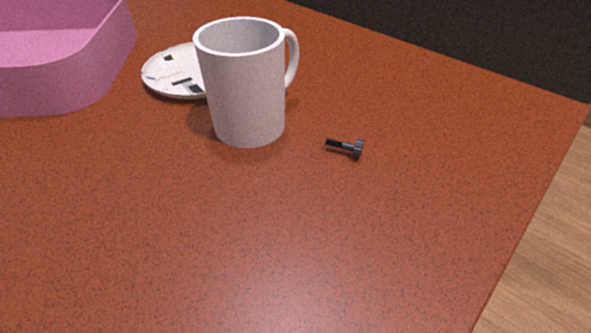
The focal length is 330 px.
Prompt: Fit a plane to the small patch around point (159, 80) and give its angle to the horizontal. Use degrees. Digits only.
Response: 1

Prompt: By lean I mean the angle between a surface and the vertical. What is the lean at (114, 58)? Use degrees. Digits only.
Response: 0

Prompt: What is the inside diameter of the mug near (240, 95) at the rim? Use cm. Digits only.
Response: 7

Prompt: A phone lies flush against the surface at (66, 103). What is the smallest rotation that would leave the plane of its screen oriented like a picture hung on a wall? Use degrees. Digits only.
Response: 0

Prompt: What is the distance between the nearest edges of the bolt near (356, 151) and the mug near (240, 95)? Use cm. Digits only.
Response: 5

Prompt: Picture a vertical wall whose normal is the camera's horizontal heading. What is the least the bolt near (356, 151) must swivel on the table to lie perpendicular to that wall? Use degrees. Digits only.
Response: 70

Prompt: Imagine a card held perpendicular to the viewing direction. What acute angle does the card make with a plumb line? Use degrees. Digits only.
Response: 45

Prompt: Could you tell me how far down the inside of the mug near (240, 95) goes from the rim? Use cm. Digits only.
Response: 10

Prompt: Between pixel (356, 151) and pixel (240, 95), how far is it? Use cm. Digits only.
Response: 12

